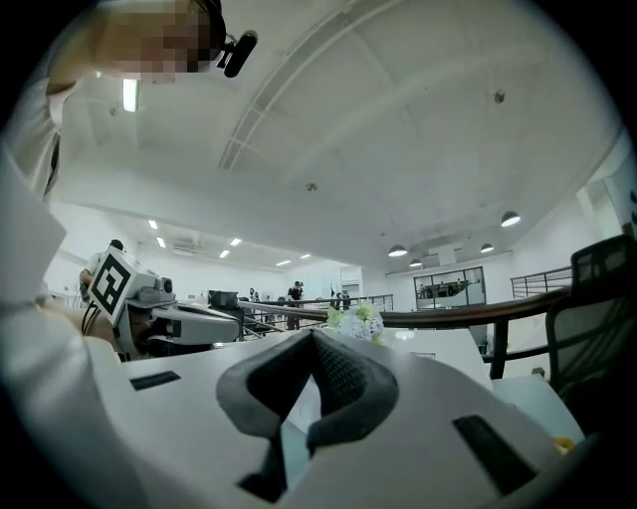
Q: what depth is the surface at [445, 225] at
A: Approximately 4.60m.
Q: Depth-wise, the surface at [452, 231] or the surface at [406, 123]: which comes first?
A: The surface at [406, 123] is in front.
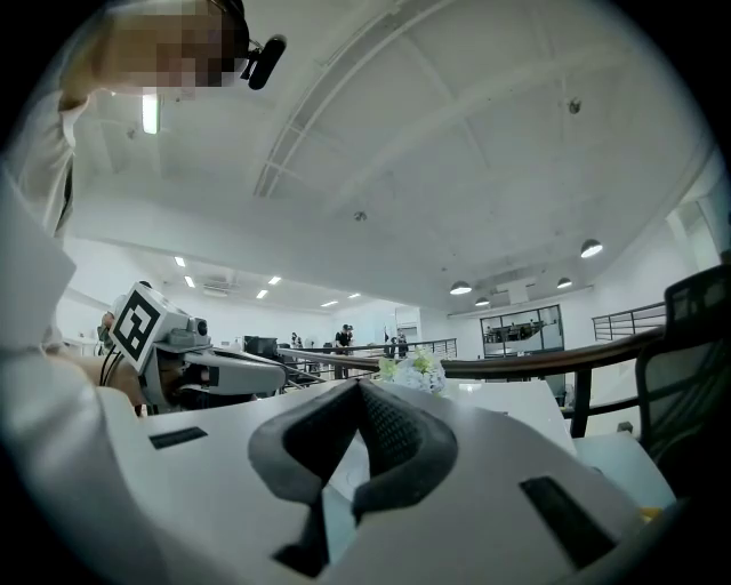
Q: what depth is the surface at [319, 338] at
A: Approximately 6.09m.
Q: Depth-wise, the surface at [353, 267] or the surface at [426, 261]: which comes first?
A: The surface at [353, 267] is in front.
